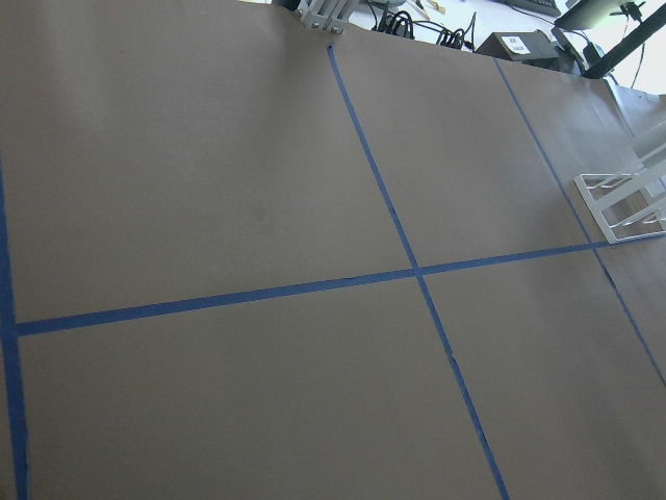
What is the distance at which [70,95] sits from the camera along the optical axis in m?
0.448

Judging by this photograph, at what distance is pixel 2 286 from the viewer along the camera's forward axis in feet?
1.158

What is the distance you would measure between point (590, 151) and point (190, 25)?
2.528 ft

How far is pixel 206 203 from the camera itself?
0.469m

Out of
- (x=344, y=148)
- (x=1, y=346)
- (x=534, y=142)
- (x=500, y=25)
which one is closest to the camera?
(x=1, y=346)

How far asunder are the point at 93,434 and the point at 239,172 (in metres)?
0.278

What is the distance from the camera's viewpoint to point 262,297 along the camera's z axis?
45.3cm

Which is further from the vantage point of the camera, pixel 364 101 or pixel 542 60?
pixel 542 60

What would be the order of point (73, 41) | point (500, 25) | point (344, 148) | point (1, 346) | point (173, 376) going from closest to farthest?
1. point (1, 346)
2. point (173, 376)
3. point (73, 41)
4. point (344, 148)
5. point (500, 25)

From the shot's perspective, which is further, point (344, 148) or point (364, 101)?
point (364, 101)

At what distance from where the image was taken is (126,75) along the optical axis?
1.604ft

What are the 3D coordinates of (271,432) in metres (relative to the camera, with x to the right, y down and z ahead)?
(-0.052, 0.149, 0.401)

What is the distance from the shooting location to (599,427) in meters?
0.602

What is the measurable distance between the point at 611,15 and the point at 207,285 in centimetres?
122.5

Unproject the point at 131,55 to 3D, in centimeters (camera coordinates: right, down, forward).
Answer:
(-21.0, -20.5, 50.3)

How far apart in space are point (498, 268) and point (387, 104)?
0.274 metres

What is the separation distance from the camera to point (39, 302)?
0.360 meters

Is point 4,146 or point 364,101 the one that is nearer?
point 4,146

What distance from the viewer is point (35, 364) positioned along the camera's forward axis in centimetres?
34.2

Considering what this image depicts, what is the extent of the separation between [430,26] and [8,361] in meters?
1.006

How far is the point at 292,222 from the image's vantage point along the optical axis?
1.671 feet

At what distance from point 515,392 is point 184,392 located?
1.230ft

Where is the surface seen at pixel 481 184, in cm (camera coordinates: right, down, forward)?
(21.6, -10.0, 70.8)
